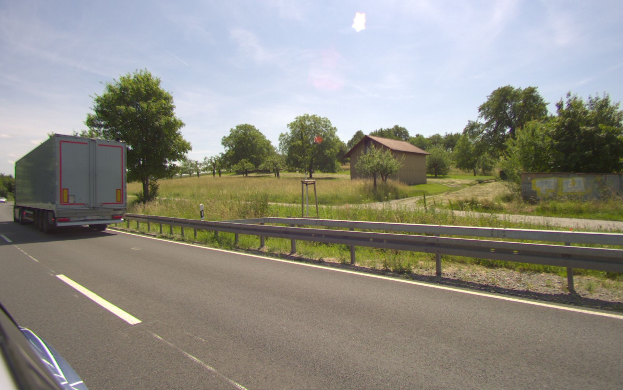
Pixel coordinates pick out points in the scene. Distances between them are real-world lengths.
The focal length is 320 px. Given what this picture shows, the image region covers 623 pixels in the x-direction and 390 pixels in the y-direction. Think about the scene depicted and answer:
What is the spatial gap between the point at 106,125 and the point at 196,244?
68.3 ft

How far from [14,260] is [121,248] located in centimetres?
258

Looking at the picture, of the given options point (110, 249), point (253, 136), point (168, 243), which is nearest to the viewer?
point (110, 249)

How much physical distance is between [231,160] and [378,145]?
40.9m

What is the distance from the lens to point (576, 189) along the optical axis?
52.1 feet

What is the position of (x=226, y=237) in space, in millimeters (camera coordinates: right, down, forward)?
(-2764, 1465, 11118)

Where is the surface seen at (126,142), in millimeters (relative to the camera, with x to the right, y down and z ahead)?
(-7185, -1995, 12920)

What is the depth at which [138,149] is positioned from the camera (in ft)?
43.8

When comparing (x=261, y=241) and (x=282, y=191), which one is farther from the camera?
(x=282, y=191)

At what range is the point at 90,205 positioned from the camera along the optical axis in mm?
11941

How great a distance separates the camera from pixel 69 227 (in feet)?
38.1

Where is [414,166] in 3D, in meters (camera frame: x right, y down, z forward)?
(15.24, -3.70, 45.86)

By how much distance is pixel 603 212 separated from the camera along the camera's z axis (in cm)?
1354

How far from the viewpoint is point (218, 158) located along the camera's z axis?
259 ft

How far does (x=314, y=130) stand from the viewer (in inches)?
2503

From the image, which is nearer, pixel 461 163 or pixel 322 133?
pixel 322 133

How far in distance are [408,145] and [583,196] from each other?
118ft

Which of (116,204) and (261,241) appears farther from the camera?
(116,204)

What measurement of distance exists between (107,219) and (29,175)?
870 cm

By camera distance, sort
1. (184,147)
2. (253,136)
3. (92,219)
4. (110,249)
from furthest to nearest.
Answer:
(253,136), (184,147), (92,219), (110,249)

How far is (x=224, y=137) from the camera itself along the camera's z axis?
3026 inches

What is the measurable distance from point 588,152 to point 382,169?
13.0 meters

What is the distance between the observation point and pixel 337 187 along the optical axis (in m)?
25.7
